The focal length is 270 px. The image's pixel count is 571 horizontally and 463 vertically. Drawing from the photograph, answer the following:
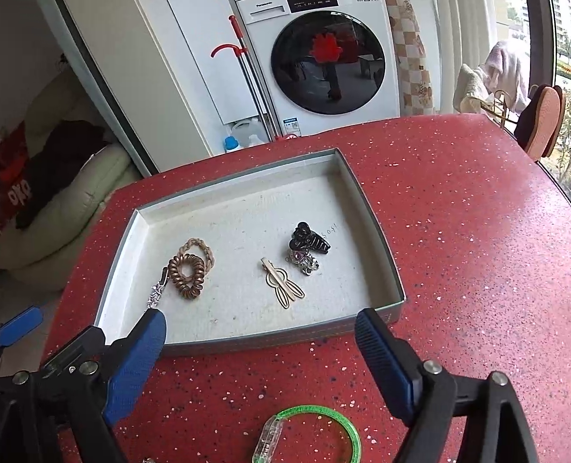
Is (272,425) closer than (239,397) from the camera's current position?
Yes

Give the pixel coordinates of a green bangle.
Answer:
[308,451]

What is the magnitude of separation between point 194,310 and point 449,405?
0.773 feet

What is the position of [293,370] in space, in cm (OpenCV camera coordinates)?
(0.9, 10.8, 18.9)

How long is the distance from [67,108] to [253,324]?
155.3 cm

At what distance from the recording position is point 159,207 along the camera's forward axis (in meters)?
0.344

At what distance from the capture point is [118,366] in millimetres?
65

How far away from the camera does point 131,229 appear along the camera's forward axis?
0.321 metres

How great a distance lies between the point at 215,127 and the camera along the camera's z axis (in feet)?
3.630

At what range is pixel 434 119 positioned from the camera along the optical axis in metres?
0.375

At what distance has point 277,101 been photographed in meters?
1.108

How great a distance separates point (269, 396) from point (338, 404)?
0.053m

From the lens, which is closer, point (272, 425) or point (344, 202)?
point (272, 425)

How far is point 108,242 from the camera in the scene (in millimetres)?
375

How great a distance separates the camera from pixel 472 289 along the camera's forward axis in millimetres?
192

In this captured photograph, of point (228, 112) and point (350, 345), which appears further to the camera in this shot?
point (228, 112)

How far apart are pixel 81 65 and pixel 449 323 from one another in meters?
1.234

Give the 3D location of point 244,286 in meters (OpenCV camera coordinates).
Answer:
(-0.038, 0.053, 0.249)
